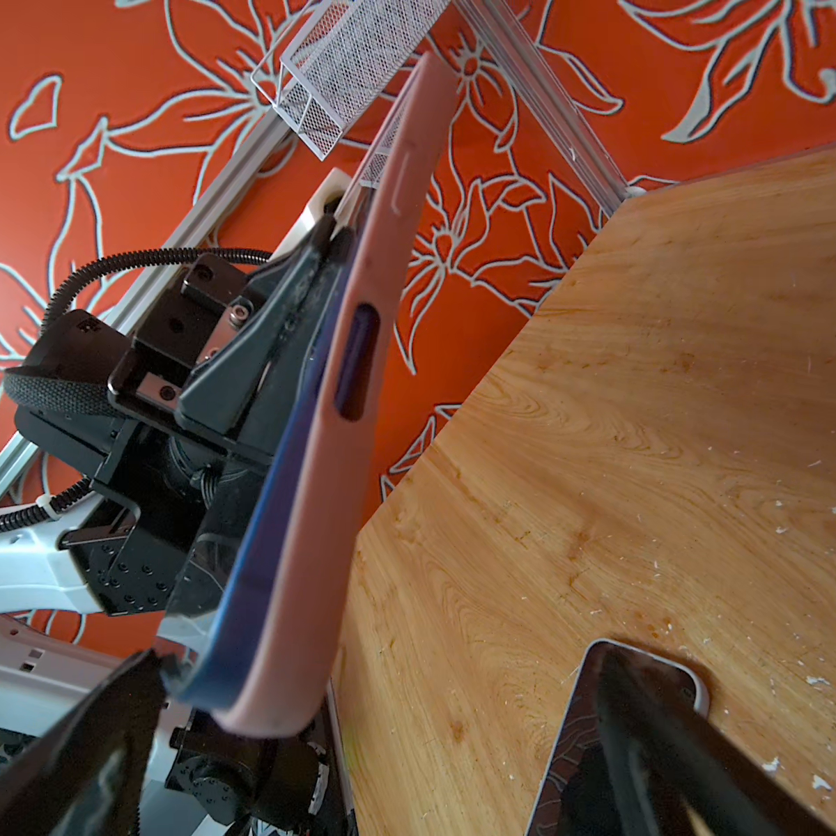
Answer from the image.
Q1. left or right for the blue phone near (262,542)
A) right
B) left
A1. B) left

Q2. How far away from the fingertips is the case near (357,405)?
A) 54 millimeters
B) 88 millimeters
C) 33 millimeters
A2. A) 54 millimeters

